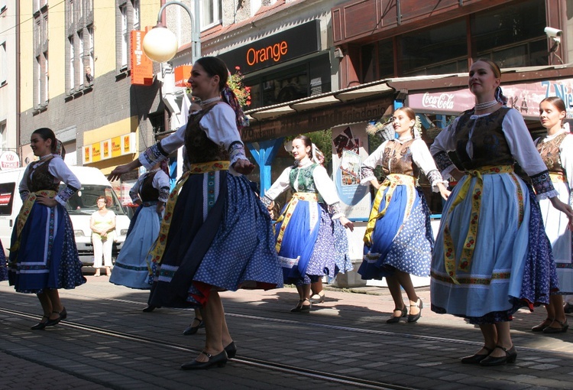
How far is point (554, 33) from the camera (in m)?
12.63
